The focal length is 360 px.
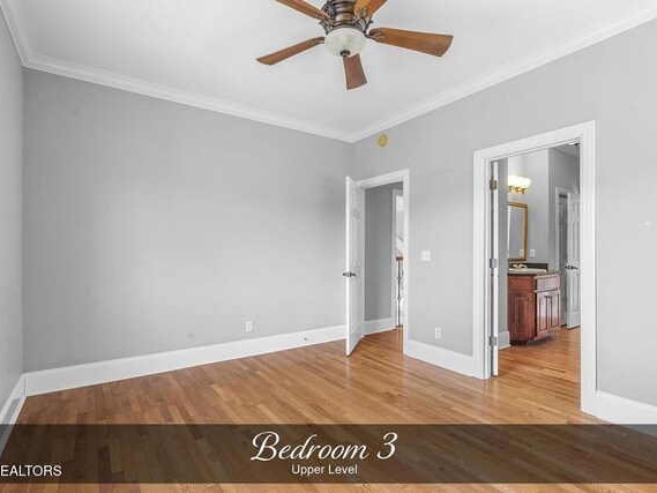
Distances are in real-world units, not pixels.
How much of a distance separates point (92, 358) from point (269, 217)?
2.24 meters

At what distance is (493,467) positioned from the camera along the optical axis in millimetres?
2037

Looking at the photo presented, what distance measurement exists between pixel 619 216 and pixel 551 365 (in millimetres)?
1928

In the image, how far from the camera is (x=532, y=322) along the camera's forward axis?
454 centimetres

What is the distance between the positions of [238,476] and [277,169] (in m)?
3.29

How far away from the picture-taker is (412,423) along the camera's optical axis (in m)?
2.53

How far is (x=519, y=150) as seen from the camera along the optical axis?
10.2 ft

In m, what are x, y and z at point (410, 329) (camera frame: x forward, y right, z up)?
(4.11, 0.93, -0.94)

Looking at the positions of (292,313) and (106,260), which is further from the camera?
(292,313)

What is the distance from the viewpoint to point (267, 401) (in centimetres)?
289

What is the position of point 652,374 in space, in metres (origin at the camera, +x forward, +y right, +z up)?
(2.38, 2.11, -0.83)

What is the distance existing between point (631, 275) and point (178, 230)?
3.79m

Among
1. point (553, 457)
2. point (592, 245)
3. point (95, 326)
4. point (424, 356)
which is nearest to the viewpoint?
point (553, 457)

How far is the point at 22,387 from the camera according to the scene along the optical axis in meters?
2.86

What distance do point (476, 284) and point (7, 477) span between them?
359 centimetres

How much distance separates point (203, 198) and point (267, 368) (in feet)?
6.24

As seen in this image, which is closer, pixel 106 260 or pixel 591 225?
pixel 591 225

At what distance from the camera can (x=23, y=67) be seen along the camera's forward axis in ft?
9.67

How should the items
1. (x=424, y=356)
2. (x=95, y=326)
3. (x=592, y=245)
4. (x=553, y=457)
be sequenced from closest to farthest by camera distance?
(x=553, y=457) < (x=592, y=245) < (x=95, y=326) < (x=424, y=356)

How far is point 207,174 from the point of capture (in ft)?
12.7

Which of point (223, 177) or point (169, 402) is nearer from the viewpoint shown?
point (169, 402)

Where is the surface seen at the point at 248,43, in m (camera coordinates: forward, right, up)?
(2.78, -0.62, 1.57)

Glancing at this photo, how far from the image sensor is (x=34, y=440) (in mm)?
2273
